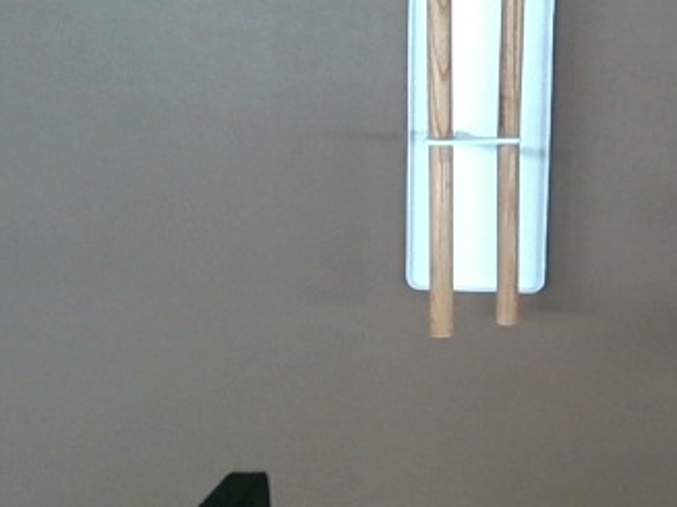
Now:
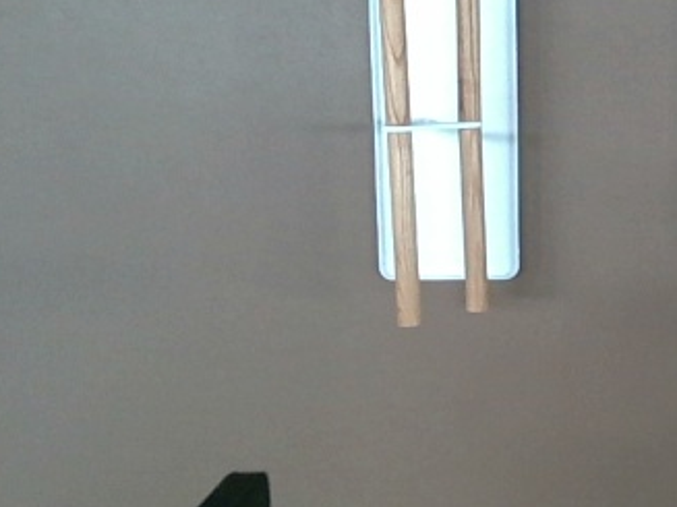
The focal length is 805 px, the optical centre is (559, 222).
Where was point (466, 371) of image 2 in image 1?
[488, 382]
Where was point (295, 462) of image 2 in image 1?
[315, 468]
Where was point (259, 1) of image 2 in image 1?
[300, 8]
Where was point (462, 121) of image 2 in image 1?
[502, 136]
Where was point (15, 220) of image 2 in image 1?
[48, 215]
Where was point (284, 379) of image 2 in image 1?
[307, 383]
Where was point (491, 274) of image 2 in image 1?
[522, 287]
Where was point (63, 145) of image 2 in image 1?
[99, 143]
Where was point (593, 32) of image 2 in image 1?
[628, 52]
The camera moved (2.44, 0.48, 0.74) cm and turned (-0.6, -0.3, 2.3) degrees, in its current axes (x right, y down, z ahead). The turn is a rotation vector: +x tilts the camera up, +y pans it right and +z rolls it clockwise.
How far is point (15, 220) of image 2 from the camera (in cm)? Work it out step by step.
Match in image 1: (48, 215)
Lens distortion: small
With the camera's turn undone = (48, 215) rotated by (0.6, 0.3, -2.3) degrees = (54, 227)
Disparity in x = 54 − 15 = 39 px
Pixels from centre = 54 − 559 = -505 px
Depth = (focal length × move right − pixels from centre × move ahead) ÷ disparity = (805 × 2.44 − (-505) × 0.74) ÷ 39 = (1964.2 − (-373.7)) ÷ 39 = 2337.9 ÷ 39 = 59.9 cm
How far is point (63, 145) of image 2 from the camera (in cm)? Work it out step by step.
Match in image 1: (99, 143)
Lens distortion: small
With the camera's turn undone = (99, 143) rotated by (0.6, 0.3, -2.3) degrees = (101, 153)
Disparity in x = 101 − 63 = 38 px
Pixels from centre = 101 − 559 = -458 px
Depth = (focal length × move right − pixels from centre × move ahead) ÷ disparity = (805 × 2.44 − (-458) × 0.74) ÷ 38 = (1964.2 − (-338.92)) ÷ 38 = 2303.12 ÷ 38 = 60.6 cm
